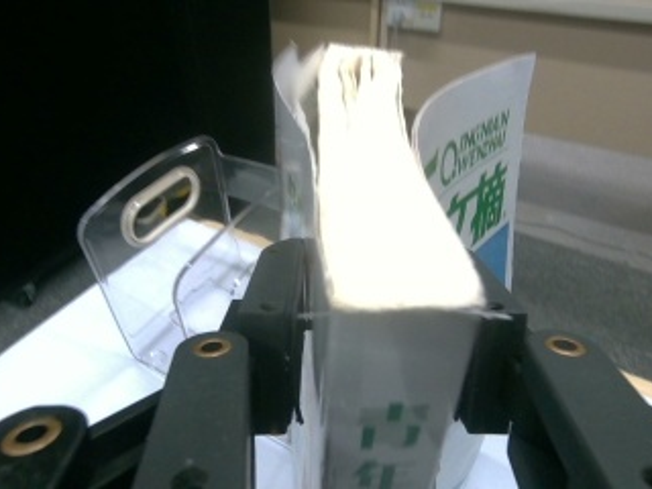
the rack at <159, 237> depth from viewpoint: 0.34 meters
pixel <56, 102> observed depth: 1.13 meters
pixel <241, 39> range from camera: 1.24 meters
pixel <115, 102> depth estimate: 1.26 meters
